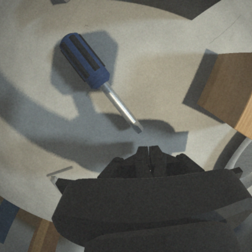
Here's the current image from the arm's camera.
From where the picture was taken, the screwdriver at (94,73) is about 7.7 cm away.
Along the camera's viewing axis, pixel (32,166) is 14.7 cm out.
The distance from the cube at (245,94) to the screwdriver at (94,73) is 9.4 cm.
